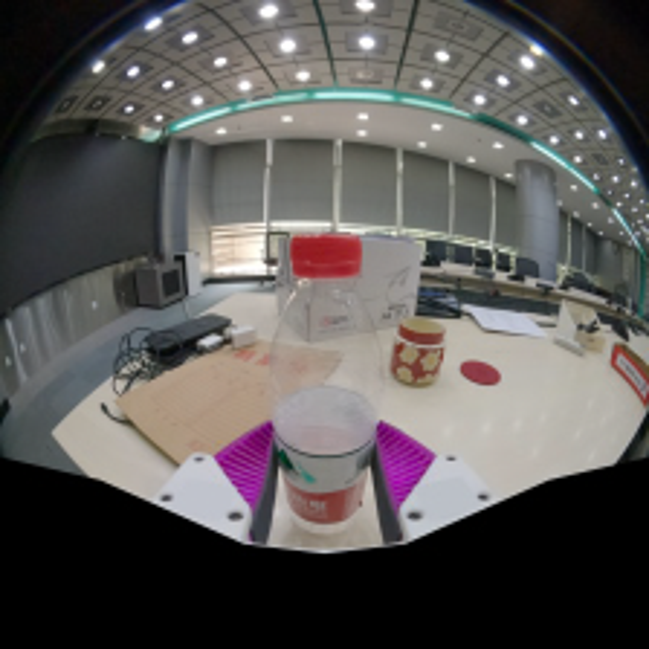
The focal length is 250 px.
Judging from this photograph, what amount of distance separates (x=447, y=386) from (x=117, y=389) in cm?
57.7

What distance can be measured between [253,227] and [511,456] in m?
5.350

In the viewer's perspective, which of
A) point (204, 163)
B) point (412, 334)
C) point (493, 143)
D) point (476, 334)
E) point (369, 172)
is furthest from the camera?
point (369, 172)

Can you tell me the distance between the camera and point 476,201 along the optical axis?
4.857 m

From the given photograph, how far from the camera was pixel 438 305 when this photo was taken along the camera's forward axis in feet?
2.452

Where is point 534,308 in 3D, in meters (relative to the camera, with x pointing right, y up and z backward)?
(3.289, 0.230, -2.946)

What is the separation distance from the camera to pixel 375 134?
12.315 ft

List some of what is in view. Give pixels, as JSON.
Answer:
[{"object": "desk", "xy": [537, 392]}]

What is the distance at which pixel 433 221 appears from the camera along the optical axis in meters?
5.022

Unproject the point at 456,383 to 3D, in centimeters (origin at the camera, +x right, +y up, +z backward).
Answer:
(22.7, -10.6, -39.1)

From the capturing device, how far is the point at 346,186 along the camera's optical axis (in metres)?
4.684

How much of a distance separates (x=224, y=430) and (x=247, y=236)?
16.966 feet

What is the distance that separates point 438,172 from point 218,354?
6122 millimetres

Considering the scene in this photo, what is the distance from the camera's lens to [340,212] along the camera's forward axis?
4875 millimetres

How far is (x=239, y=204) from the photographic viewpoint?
181.59 inches

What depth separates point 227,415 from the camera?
302 mm

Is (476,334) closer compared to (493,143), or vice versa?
(476,334)

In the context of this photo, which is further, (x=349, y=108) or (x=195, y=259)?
(x=195, y=259)
